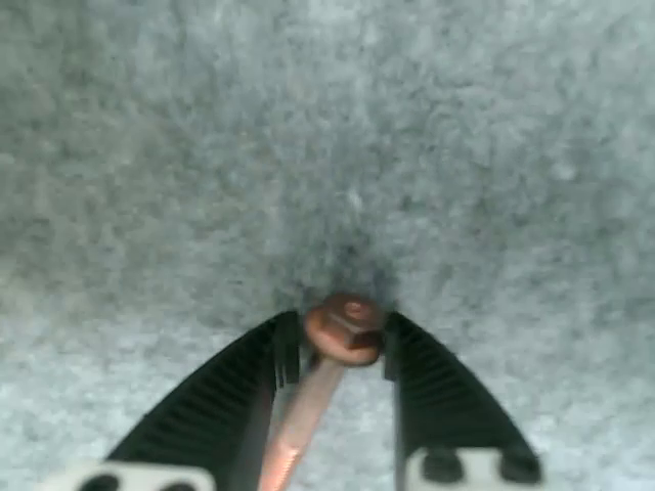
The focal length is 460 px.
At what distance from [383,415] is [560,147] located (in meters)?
0.088

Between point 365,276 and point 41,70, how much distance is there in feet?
0.292

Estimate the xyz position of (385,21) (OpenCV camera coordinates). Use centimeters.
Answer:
(1.2, -4.7, 9.7)

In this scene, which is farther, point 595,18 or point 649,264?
point 649,264

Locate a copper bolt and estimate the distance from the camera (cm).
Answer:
[345,329], 11.0 cm

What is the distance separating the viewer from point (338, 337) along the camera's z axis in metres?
0.111

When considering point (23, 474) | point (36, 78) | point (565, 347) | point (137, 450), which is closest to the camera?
point (137, 450)

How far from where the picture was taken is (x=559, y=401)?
0.136 metres

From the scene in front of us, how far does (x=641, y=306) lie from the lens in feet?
0.403

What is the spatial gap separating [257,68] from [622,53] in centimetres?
7.8

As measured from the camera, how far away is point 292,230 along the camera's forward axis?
116 millimetres

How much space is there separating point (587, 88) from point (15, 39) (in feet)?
0.411

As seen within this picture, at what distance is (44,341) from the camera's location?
13.1cm

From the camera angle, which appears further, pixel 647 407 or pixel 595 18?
pixel 647 407

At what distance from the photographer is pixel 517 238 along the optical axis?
0.380 feet

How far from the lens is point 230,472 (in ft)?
0.258

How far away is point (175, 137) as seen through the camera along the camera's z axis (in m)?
0.107

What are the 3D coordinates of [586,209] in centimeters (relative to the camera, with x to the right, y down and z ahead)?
(6.3, -0.9, 11.2)
